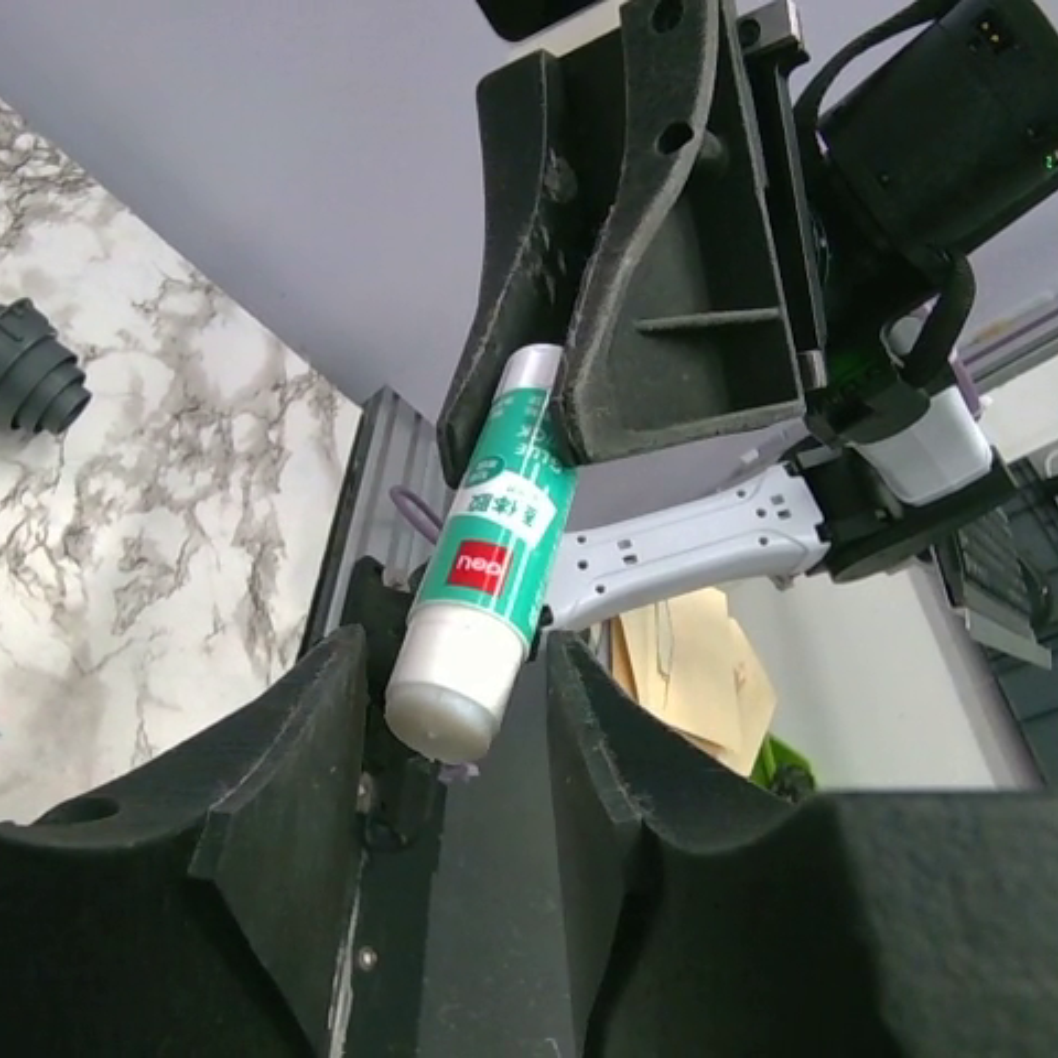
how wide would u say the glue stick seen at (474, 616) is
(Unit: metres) 0.018
